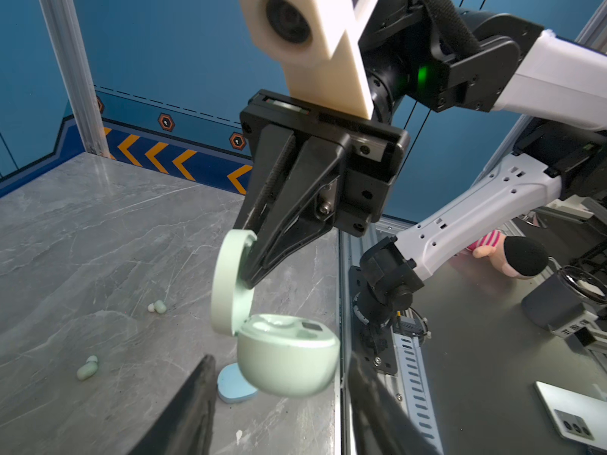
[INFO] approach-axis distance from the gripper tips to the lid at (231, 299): 2.8 centimetres
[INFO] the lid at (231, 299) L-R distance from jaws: left: 2.2 centimetres
